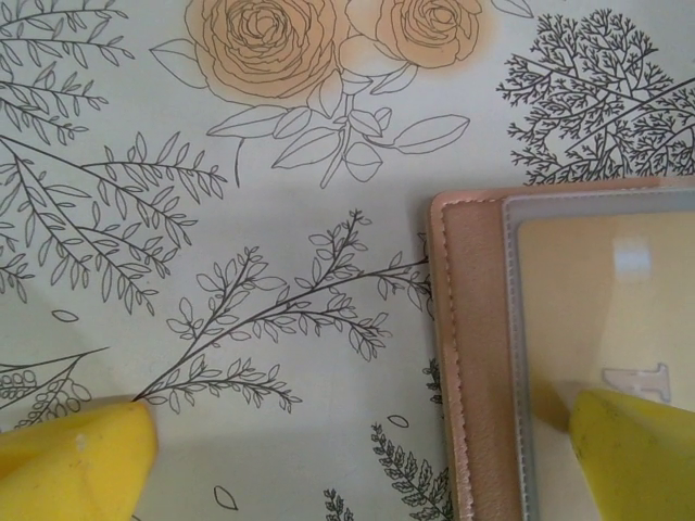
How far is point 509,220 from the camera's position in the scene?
0.102 meters

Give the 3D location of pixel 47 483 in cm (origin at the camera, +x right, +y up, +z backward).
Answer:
(-4.7, -3.5, -6.5)

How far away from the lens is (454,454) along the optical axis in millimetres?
98

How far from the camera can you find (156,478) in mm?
94

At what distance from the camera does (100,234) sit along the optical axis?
0.319 ft

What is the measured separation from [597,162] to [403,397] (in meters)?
0.078

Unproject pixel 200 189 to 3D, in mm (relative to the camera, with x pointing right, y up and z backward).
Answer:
(-36, 17, -100)

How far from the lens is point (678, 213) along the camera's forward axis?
0.347 feet

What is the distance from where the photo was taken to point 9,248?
0.313ft

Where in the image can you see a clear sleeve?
(608, 294)

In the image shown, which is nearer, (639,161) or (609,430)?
(609,430)

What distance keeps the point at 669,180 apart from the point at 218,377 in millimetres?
124

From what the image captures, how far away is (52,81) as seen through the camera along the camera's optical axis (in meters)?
0.099

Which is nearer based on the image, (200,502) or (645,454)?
(645,454)

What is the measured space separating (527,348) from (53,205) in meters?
0.115

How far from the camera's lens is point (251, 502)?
95 millimetres

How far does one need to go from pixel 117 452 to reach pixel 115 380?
0.018 metres
